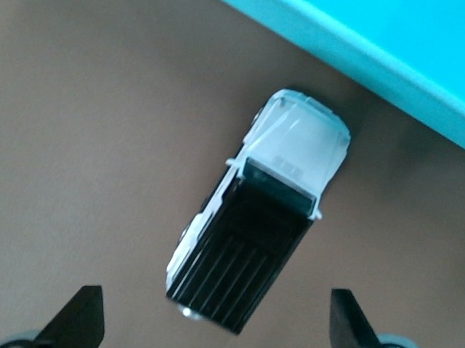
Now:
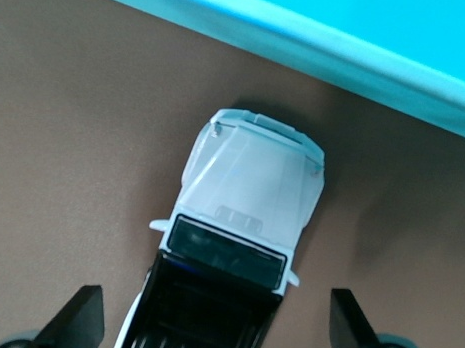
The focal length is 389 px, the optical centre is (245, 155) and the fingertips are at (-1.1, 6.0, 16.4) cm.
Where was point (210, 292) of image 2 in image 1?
[266, 211]
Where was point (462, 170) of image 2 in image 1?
[441, 162]
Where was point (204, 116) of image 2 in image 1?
[264, 92]
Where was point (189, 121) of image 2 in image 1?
[251, 94]
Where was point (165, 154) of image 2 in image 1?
[229, 116]
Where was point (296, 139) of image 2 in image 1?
[334, 119]
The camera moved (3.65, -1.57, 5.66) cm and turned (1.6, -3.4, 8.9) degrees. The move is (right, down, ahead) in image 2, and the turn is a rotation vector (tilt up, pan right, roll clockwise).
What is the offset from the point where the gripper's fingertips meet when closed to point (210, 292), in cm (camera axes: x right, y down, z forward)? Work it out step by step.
In image 1: (266, 211)
Lens distortion: small
Corrected for the turn = (266, 211) rotated by (-1.6, 3.4, -8.9) degrees = (299, 217)
Disparity in x = 299 - 210 = 89 px
Pixels from centre = 299 - 245 = 54 px
Depth = (focal length · move right - pixels from centre · move ahead) / disparity = (389 · 3.65 - 54 · 5.66) / 89 = (1419.85 - 305.64) / 89 = 1114.21 / 89 = 12.5 cm
Right of the camera = (x - centre x) · depth / focal length = (210 - 245) · 12.5 / 389 = -1.1 cm
Down from the camera = (y - centre y) · depth / focal length = (292 - 155) · 12.5 / 389 = 4.4 cm
From the fingertips = (right, down, depth) - fingertips = (-1.1, 4.4, 12.5) - (-1.1, 6.0, 16.4) = (0.0, -1.6, -3.9) cm
Between the fingers? no
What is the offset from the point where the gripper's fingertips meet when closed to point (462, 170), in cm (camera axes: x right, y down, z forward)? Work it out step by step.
In image 1: (441, 162)
Lens distortion: small
Corrected for the turn = (441, 162) rotated by (-1.6, 3.4, -8.9) degrees = (470, 140)
Disparity in y = 140 - 170 = -30 px
Pixels from centre = 140 - 155 = -15 px
Depth = (focal length · move down - pixels from centre · move ahead) / disparity = (389 · (-1.57) - (-15) · 5.66) / (-30) = (-610.73 - (-84.9)) / (-30) = -525.83 / (-30) = 17.5 cm
Right of the camera = (x - centre x) · depth / focal length = (462 - 245) · 17.5 / 389 = 9.8 cm
Down from the camera = (y - centre y) · depth / focal length = (170 - 155) · 17.5 / 389 = 0.7 cm
From the fingertips = (right, down, depth) - fingertips = (9.8, 0.7, 17.5) - (-1.1, 6.0, 16.4) = (10.9, -5.3, 1.1) cm
Between the fingers? no
